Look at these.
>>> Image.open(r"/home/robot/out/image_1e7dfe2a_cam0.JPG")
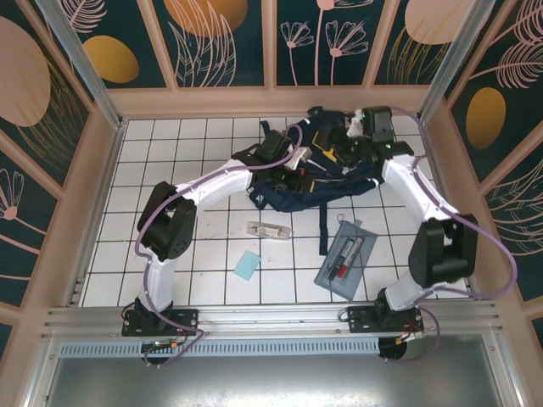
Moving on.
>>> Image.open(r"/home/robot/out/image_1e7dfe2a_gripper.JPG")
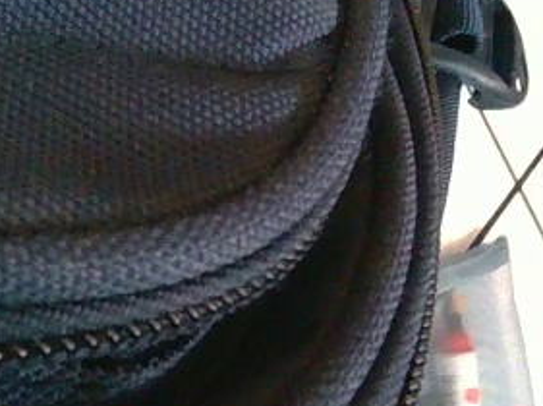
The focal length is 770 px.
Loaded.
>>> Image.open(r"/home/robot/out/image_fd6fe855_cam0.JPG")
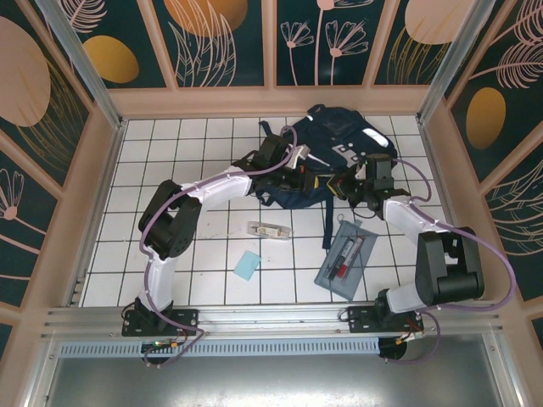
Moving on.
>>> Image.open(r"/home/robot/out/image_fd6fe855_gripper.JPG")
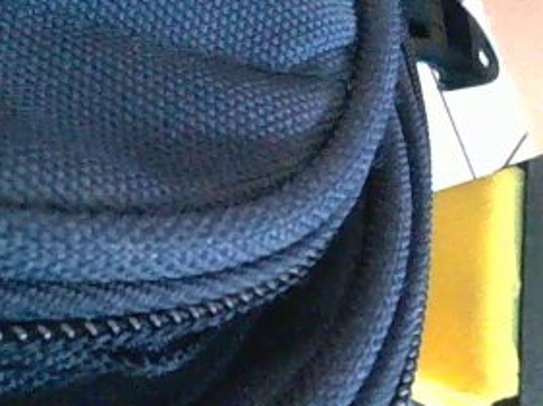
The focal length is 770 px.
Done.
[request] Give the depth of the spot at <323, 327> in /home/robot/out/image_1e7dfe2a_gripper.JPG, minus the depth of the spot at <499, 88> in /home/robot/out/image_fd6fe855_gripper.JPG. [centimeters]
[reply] -40.7cm
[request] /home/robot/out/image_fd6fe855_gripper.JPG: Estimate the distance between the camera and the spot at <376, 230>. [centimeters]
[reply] about 8.3cm
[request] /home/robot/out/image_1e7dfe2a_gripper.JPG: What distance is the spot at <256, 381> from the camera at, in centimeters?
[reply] about 7.0cm
